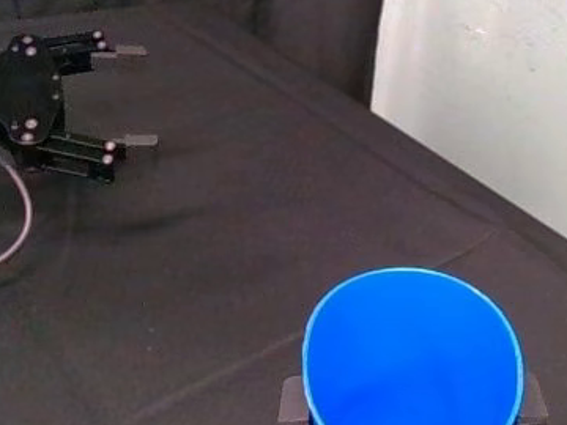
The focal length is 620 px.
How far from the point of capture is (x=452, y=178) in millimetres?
519

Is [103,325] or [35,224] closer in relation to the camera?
[103,325]

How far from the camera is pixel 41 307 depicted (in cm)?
39.1

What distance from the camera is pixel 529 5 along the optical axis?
28.41 inches

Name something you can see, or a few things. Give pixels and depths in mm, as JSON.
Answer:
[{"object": "table", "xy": [140, 95], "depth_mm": 631}]

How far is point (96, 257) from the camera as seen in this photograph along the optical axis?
0.430 m

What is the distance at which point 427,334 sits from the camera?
182 millimetres

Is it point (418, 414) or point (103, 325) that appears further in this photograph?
point (103, 325)

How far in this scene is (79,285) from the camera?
409 mm

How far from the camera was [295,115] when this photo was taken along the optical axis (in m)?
0.605

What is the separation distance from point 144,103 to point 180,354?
0.325 metres

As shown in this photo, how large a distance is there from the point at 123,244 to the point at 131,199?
2.17 inches

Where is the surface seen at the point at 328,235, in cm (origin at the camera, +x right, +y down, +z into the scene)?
(3.3, 1.7, 45.3)

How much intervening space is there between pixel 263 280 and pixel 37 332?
0.136 meters

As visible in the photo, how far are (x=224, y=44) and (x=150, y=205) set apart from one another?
32.5 centimetres

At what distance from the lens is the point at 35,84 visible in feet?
1.253

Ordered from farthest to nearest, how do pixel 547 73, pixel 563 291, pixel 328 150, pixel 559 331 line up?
pixel 547 73 > pixel 328 150 > pixel 563 291 > pixel 559 331

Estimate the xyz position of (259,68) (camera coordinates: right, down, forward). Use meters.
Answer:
(-0.025, -0.157, 0.693)
